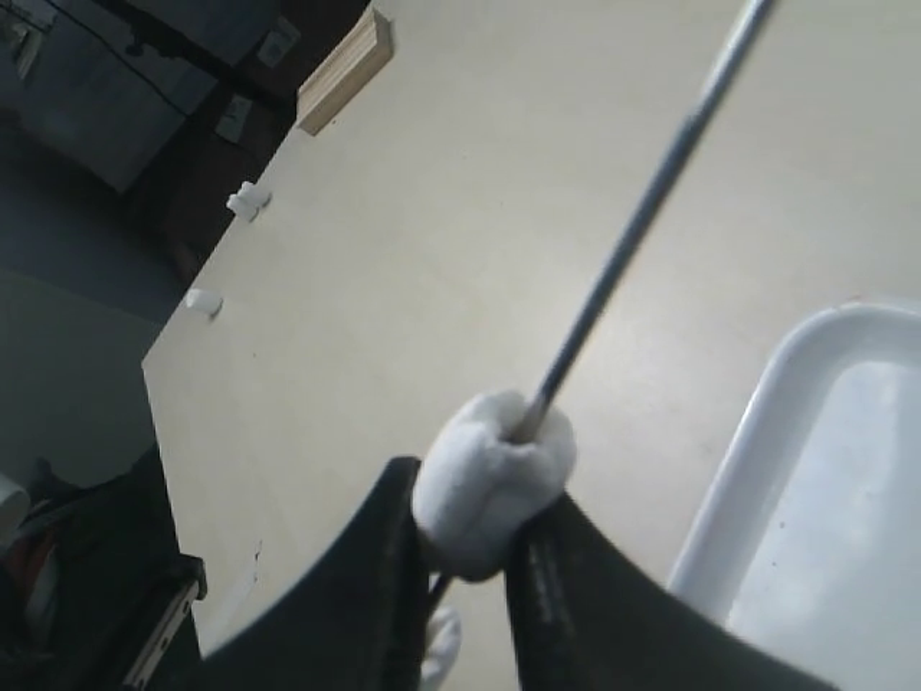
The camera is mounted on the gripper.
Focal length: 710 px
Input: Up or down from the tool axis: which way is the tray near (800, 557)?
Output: down
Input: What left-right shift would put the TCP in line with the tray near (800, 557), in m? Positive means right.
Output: +0.105
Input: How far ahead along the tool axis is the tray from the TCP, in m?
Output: 0.080
